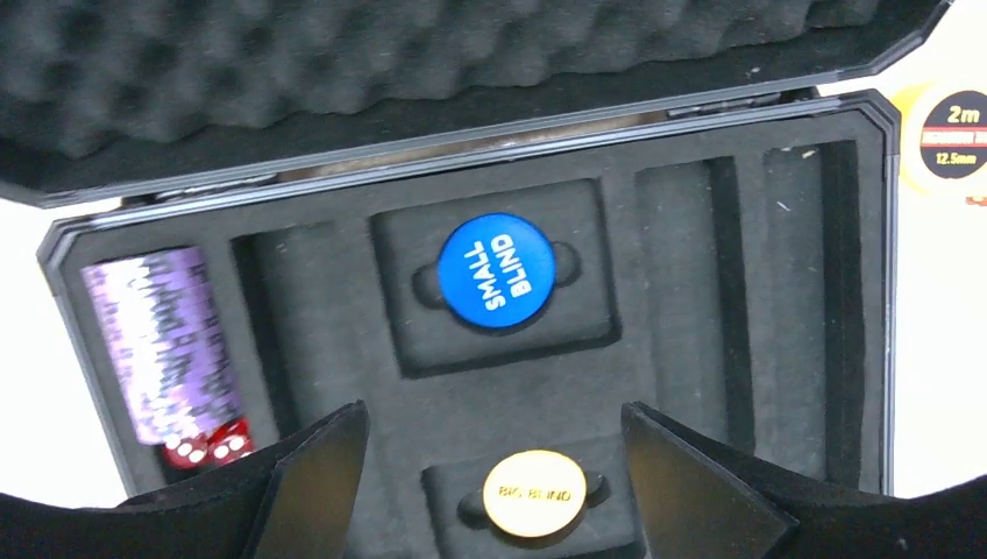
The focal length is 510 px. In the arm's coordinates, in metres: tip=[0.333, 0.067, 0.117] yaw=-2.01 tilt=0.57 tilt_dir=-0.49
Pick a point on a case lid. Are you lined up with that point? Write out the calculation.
Case lid: at (214, 93)
Spot straight below the gripper: (488, 342)
Offset right in the picture ≈ -0.097 m
Offset up in the picture ≈ 0.097 m
Picture right, in the arm's axes = (cos(yaw), sin(yaw)) = (cos(-2.01), sin(-2.01)) = (-0.425, -0.905)
Picture up, in the arm's axes = (-sin(yaw), cos(yaw)) = (0.905, -0.425)
Move = offset right × picture right + offset up × picture up = -0.097 × (-0.425, -0.905) + 0.097 × (0.905, -0.425) = (0.129, 0.047) m
Goal = tip + move = (0.333, 0.067) + (0.129, 0.047) = (0.462, 0.114) m
Distance to move = √(0.129² + 0.047²) = 0.137 m
Lined up (within 0.02 m)? 0.137 ≥ 0.02, so no
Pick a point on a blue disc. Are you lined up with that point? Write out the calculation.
Blue disc: at (498, 256)
Spot straight below the gripper: (488, 342)
Offset right in the picture ≈ 0.005 m
Offset up in the picture ≈ 0.037 m
Picture right, in the arm's axes = (cos(yaw), sin(yaw)) = (cos(-2.01), sin(-2.01)) = (-0.425, -0.905)
Picture up, in the arm's axes = (-sin(yaw), cos(yaw)) = (0.905, -0.425)
Move = offset right × picture right + offset up × picture up = 0.005 × (-0.425, -0.905) + 0.037 × (0.905, -0.425) = (0.031, -0.020) m
Goal = tip + move = (0.333, 0.067) + (0.031, -0.020) = (0.364, 0.047) m
Distance to move = √(0.031² + (-0.020)²) = 0.037 m
Lined up (within 0.02 m)? 0.037 ≥ 0.02, so no
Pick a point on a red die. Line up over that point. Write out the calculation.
Red die: at (231, 443)
Spot straight below the gripper: (488, 342)
Offset right in the picture ≈ -0.105 m
Offset up in the picture ≈ -0.037 m
Picture right, in the arm's axes = (cos(yaw), sin(yaw)) = (cos(-2.01), sin(-2.01)) = (-0.425, -0.905)
Picture up, in the arm's axes = (-sin(yaw), cos(yaw)) = (0.905, -0.425)
Move = offset right × picture right + offset up × picture up = -0.105 × (-0.425, -0.905) + (-0.037) × (0.905, -0.425) = (0.011, 0.111) m
Goal = tip + move = (0.333, 0.067) + (0.011, 0.111) = (0.344, 0.178) m
Distance to move = √(0.011² + 0.111²) = 0.112 m
Lined up before moving (within 0.02 m)? 0.112 ≥ 0.02, so no
